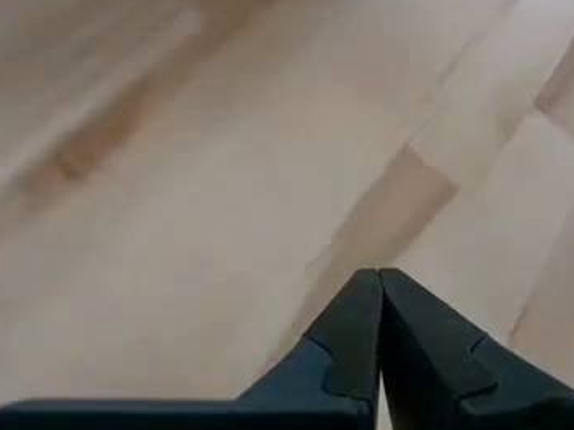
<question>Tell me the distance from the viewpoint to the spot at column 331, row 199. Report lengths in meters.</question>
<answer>0.208 m, roughly.</answer>
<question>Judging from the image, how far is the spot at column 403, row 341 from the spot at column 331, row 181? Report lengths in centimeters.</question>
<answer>Just about 13.6 cm.</answer>
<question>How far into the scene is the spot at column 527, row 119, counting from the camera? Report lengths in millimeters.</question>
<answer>Its depth is about 247 mm.</answer>
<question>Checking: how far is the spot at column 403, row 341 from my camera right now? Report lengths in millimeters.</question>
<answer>Close to 78 mm.</answer>
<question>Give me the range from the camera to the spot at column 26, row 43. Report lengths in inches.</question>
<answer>The spot at column 26, row 43 sits about 7.7 in away.</answer>
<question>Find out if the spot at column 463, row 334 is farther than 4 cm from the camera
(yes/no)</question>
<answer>yes</answer>
